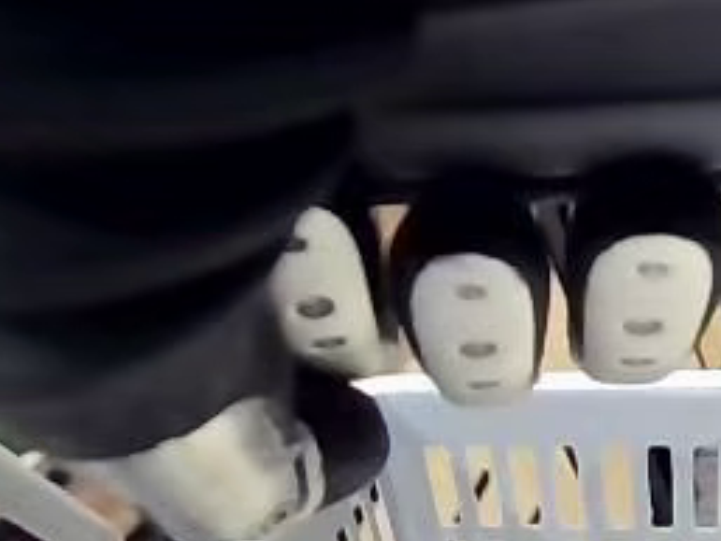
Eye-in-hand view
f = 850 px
[request] What distance separates the point at <315, 475> from the camera?
A. 10 cm
B. 17 cm
C. 6 cm
[reply] A
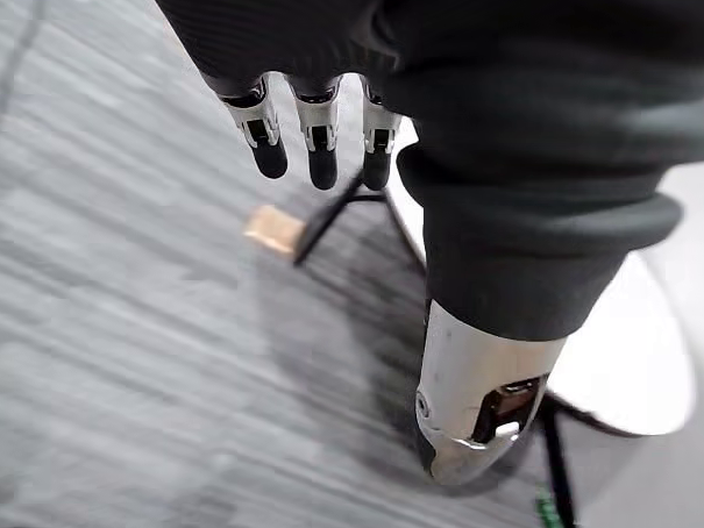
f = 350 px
[request] What distance separates the point at <327, 464> from the camera?
A. 34 cm
B. 9 cm
C. 65 cm
D. 17 cm
[reply] C
